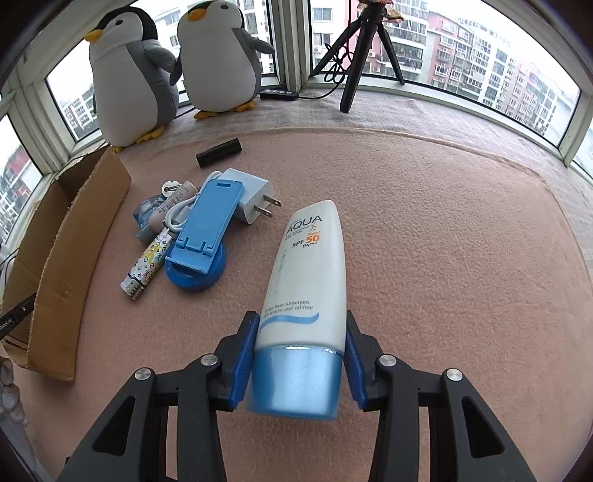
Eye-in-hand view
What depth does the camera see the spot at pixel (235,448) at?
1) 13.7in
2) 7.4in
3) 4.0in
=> 3)
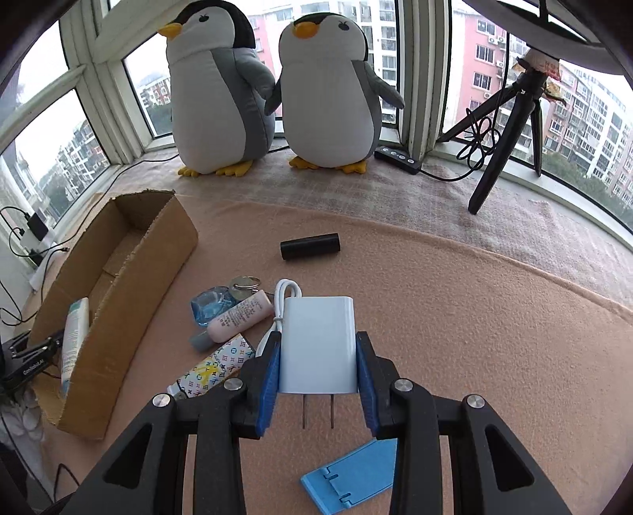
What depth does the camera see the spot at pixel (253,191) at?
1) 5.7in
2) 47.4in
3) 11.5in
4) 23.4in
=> 3)
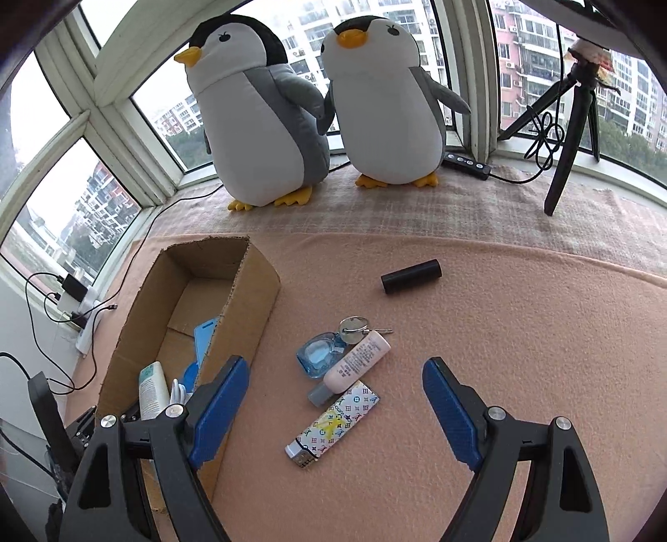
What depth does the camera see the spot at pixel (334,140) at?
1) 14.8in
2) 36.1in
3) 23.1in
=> 1)
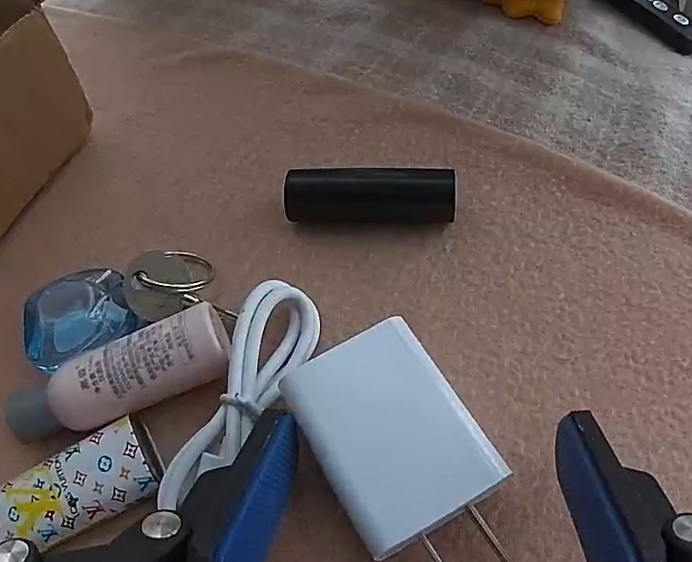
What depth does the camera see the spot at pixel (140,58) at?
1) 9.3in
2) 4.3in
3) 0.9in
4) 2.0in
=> 1)
